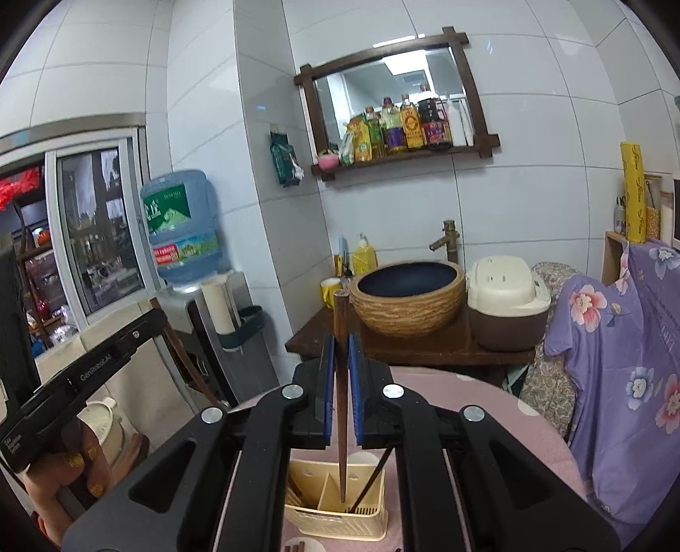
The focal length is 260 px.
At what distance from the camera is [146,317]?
156mm

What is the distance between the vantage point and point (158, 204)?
0.679 meters

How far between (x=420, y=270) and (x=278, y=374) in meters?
0.746

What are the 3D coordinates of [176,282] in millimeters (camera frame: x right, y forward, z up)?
(-584, 804, -24)

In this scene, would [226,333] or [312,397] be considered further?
[226,333]

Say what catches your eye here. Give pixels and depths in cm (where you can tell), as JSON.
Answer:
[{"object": "round pink polka-dot table", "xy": [502, 416]}, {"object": "caddy", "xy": [335, 505]}, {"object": "purple floral cloth", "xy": [616, 361]}, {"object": "dark chopstick", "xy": [369, 484], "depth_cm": 23.1}]

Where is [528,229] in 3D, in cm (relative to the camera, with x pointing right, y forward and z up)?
(74.8, 82.9, 18.4)

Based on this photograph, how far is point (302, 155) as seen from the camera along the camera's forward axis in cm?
103.1

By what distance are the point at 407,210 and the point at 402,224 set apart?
0.211 ft

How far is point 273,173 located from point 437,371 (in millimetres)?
821

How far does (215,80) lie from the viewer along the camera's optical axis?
2.309 ft

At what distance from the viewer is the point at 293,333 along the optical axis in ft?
3.115

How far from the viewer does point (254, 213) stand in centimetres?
82.8

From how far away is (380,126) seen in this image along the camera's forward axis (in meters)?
0.875

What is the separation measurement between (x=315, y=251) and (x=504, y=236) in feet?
2.591

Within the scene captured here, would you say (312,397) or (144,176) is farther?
(144,176)

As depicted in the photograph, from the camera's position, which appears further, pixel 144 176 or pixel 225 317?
pixel 144 176

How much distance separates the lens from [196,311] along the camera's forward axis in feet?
2.411
